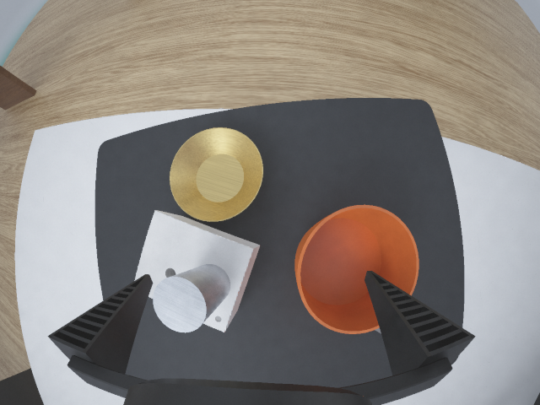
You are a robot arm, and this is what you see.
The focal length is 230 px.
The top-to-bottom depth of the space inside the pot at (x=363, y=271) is 7.3cm.
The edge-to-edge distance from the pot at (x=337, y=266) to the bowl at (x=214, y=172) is 6.4cm.
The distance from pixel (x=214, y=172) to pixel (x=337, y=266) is 18.1cm.
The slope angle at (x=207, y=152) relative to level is 45°.
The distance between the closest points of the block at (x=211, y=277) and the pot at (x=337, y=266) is 3.9cm.
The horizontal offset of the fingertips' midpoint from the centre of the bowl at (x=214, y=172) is 10.8cm.
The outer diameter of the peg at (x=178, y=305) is 3.6cm.
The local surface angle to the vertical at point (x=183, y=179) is 44°.
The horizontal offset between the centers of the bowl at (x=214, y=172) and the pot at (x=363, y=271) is 17.3cm.
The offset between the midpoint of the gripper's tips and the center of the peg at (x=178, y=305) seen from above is 5.3cm.
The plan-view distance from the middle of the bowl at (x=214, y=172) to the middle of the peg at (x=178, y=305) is 11.2cm.
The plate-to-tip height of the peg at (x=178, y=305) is 6.9cm.
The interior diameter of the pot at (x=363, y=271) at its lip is 10.8cm.
